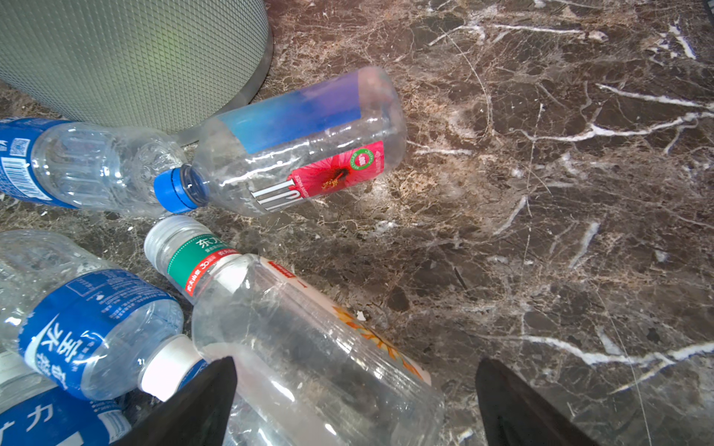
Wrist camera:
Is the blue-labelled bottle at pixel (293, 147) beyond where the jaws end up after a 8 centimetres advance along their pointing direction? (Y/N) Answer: Y.
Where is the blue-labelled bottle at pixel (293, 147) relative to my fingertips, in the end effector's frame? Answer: Left 3.6 centimetres, up 6.0 centimetres, forward 10.3 centimetres.
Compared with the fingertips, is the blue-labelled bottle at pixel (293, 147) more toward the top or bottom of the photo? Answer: Top.
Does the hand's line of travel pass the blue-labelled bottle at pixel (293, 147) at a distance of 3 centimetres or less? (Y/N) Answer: N.
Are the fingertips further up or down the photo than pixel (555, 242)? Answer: Down.
